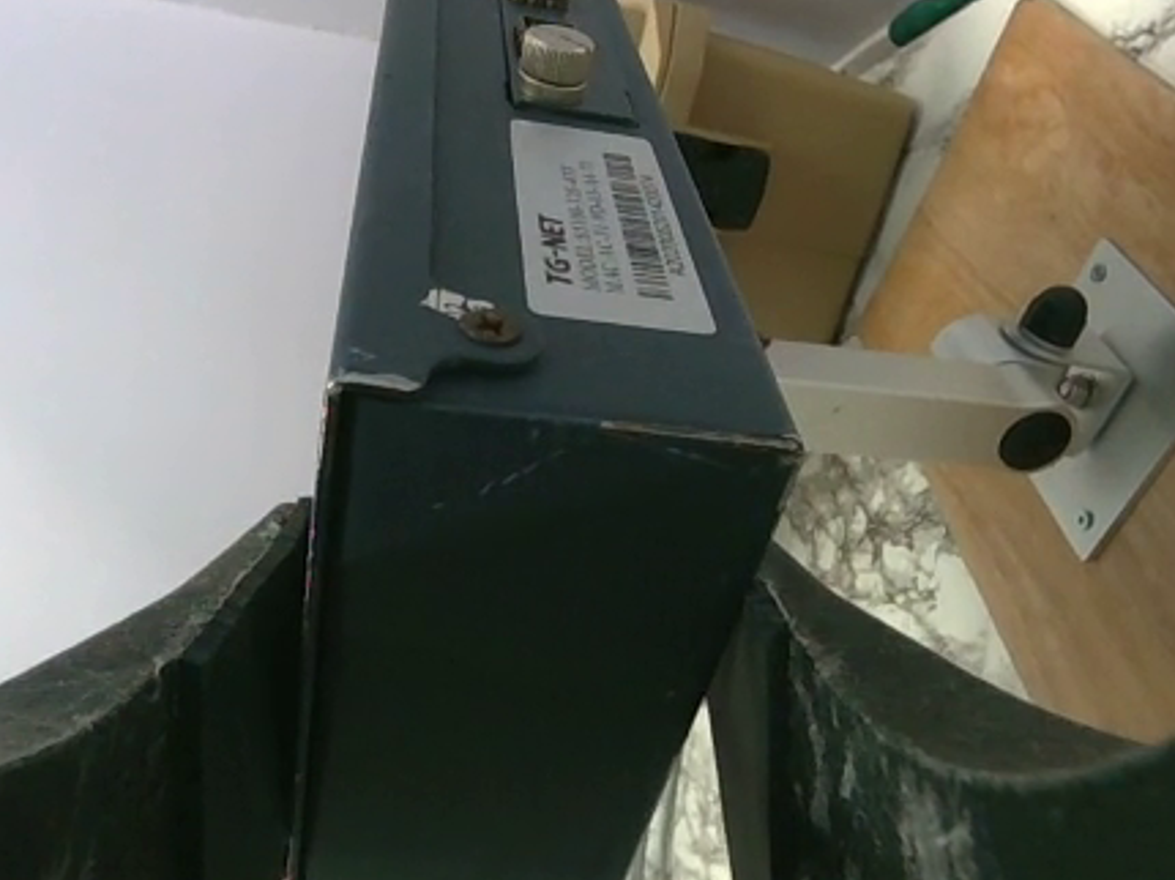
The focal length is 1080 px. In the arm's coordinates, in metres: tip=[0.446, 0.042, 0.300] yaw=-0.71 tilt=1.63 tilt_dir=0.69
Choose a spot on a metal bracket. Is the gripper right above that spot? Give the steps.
Metal bracket: at (1088, 490)
Spot straight below the gripper: right of the image
Error right in the image ≈ -0.130 m
Error up in the image ≈ 0.207 m
Image right, in the arm's axes = (cos(yaw), sin(yaw)) = (cos(-0.71), sin(-0.71)) = (0.758, -0.652)
Image up, in the arm's axes = (-sin(yaw), cos(yaw)) = (0.652, 0.758)
Move = error right × image right + error up × image up = -0.130 × (0.758, -0.652) + 0.207 × (0.652, 0.758) = (0.036, 0.242) m
New position = tip + move = (0.446, 0.042) + (0.036, 0.242) = (0.482, 0.284) m
Length of the move = √(0.036² + 0.242²) = 0.245 m
Lined up (within 0.02 m)? 0.245 ≥ 0.02, so no
